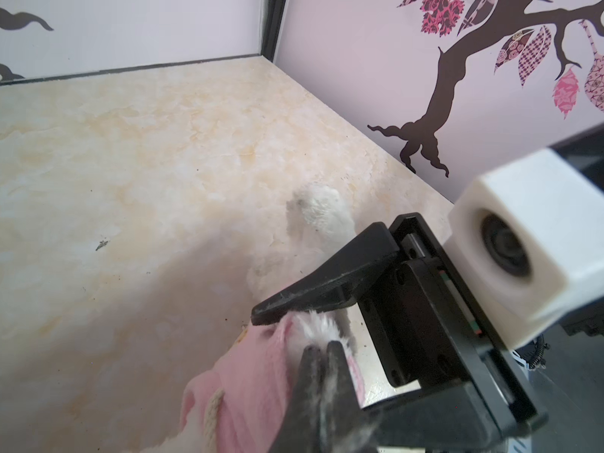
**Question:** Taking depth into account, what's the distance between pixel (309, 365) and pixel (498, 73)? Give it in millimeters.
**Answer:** 666 mm

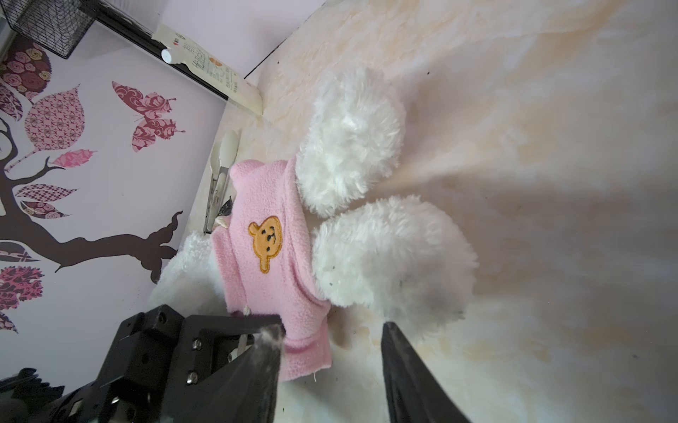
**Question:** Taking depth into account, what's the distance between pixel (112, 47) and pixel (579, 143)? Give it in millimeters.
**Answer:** 947 mm

